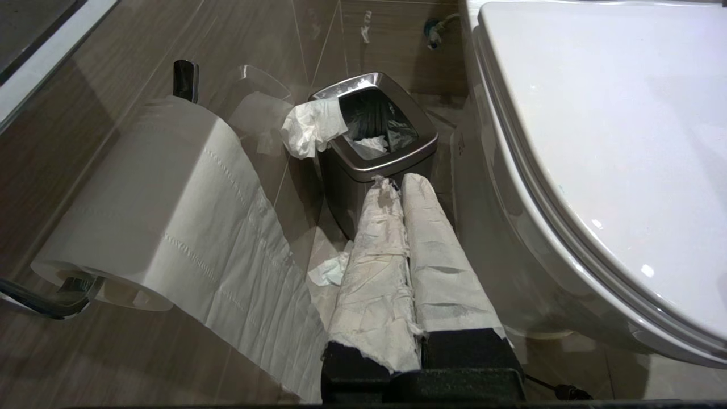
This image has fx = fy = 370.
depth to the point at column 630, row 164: 0.377 m.
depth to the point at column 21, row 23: 0.179 m.
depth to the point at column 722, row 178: 0.364 m.
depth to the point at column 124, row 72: 0.249 m.
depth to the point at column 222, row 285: 0.222 m.
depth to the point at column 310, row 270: 0.804 m.
